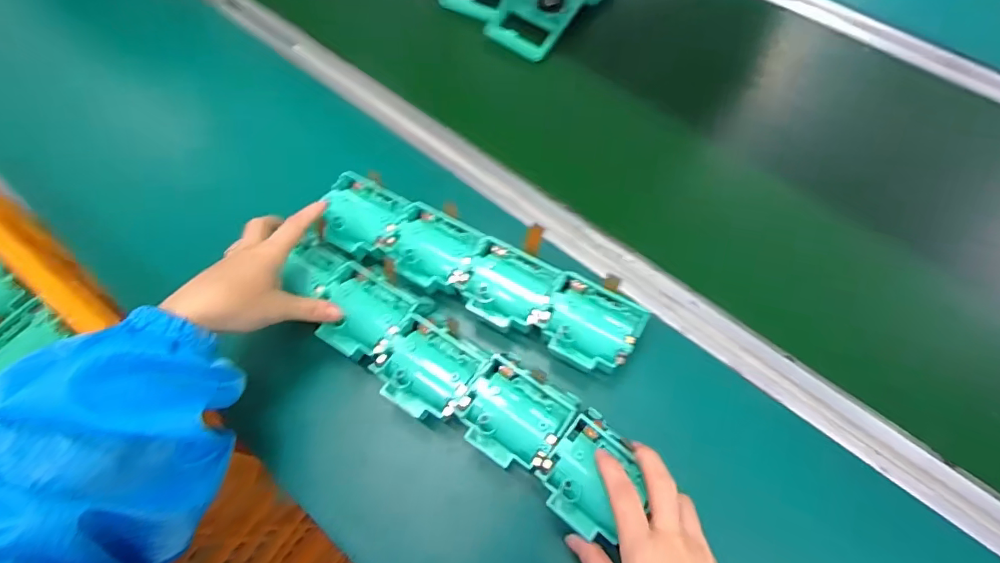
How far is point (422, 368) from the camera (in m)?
0.385
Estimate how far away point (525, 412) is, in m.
0.368
